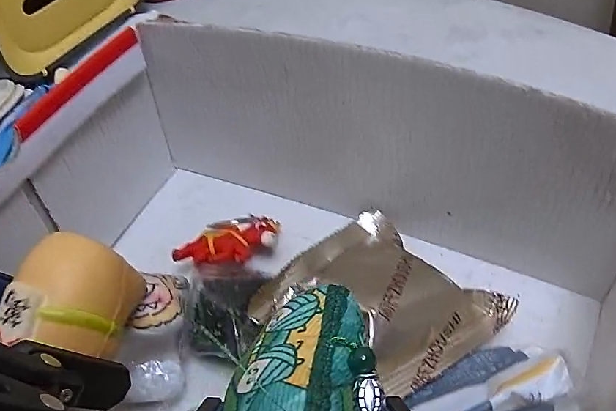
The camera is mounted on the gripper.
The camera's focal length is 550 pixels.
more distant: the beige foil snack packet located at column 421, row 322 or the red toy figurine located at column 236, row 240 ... red toy figurine
